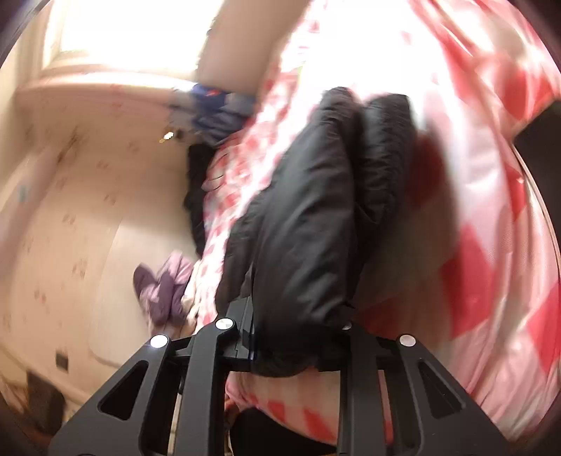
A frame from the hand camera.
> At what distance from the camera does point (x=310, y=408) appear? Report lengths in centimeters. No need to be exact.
About 18cm.
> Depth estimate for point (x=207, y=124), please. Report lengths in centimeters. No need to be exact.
About 115cm.
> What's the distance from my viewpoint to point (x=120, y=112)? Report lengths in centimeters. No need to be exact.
About 96cm.
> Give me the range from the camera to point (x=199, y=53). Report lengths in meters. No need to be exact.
About 0.83m.
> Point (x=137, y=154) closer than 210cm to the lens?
Yes.
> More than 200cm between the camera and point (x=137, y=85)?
No.
